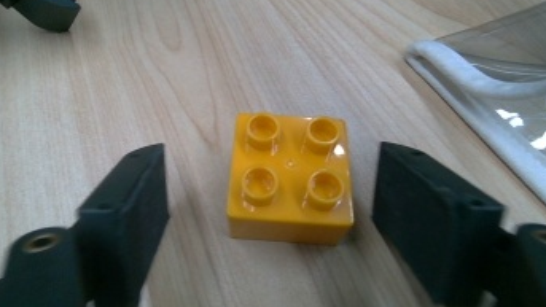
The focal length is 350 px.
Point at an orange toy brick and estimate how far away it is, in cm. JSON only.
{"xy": [290, 191], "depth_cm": 8.8}
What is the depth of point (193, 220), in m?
0.105
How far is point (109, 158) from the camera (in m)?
0.116
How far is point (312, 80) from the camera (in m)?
0.133
